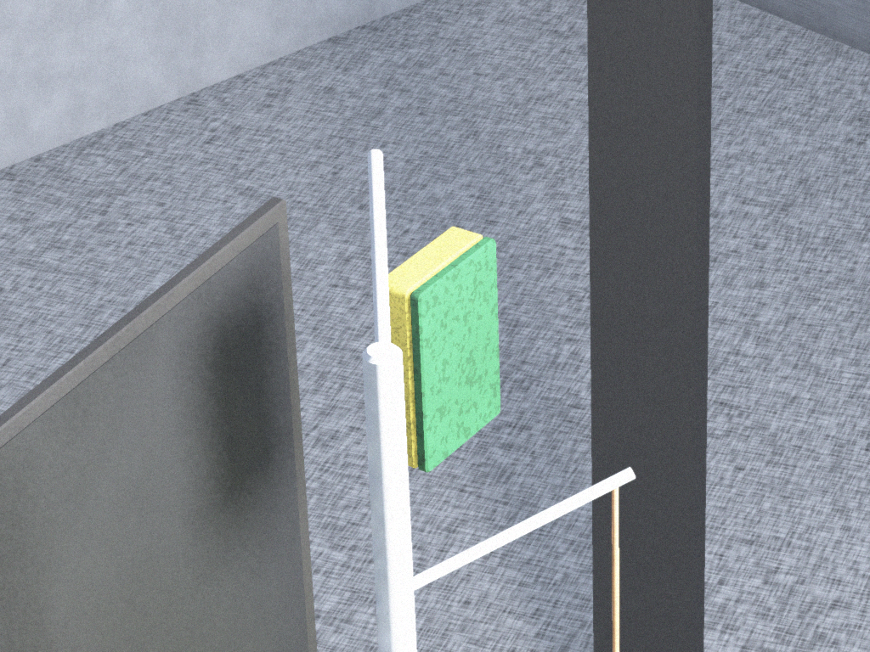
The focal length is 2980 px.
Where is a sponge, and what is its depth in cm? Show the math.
Location: (447, 343)
Opposite edges: (441, 235), (447, 456)
Size in pixels = √((447 − 441)² + (456 − 235)²) = 221 px
True size ≈ 10.4 cm
Depth = focal length × true size ÷ size in pixels = 2980 × 10.4 ÷ 221 = 140.2 cm
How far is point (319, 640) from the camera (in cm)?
339.5
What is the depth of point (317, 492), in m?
3.652
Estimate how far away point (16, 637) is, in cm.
136.6
